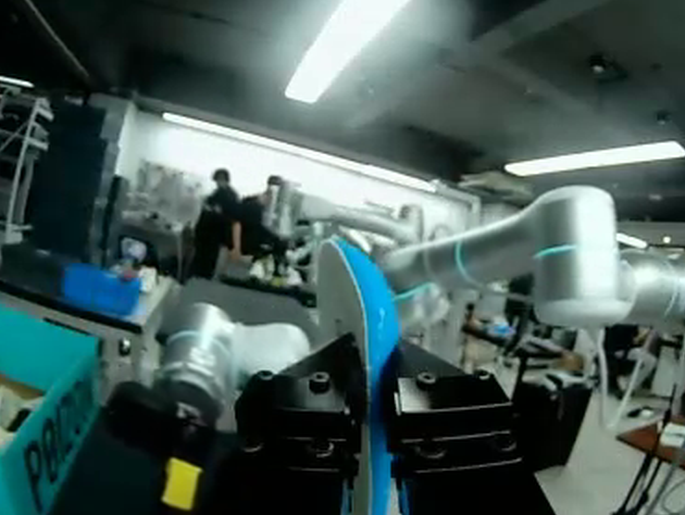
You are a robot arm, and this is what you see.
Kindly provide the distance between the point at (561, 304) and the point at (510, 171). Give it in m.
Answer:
4.73 m
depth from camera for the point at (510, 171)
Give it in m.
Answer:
4.61 m
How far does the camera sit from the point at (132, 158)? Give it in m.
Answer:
4.43 m
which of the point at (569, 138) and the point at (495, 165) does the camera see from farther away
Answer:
the point at (495, 165)
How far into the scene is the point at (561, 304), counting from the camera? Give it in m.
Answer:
0.43 m
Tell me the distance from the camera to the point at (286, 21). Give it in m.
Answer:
2.86 m
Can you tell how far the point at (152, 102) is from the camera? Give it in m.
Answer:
4.37 m
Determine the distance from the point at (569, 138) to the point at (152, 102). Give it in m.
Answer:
5.13 m
